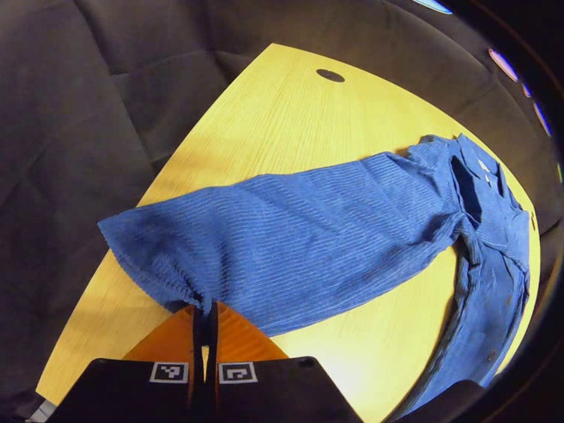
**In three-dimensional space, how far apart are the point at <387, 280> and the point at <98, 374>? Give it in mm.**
211 mm

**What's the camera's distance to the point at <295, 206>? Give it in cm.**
20.9 cm

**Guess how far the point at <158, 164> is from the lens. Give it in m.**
0.597 m

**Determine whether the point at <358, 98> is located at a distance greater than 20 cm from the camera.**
Yep

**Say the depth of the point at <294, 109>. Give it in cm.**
29.6 cm

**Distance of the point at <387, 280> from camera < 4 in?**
Nope

